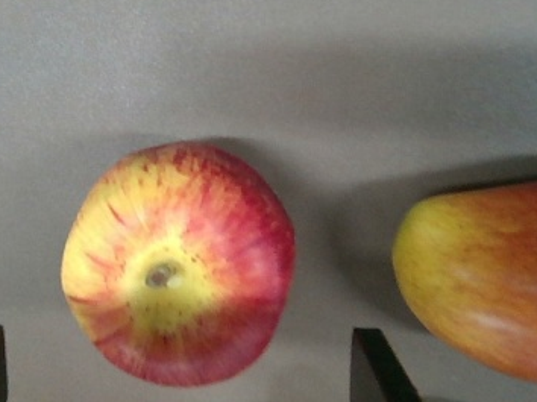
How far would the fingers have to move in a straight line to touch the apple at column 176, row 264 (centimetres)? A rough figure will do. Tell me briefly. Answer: approx 3 cm
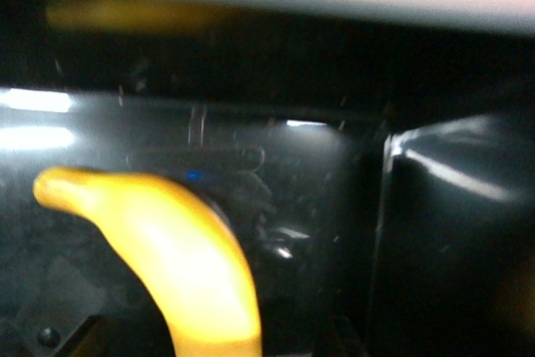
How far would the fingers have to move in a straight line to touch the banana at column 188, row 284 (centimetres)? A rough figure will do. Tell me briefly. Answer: approx 5 cm
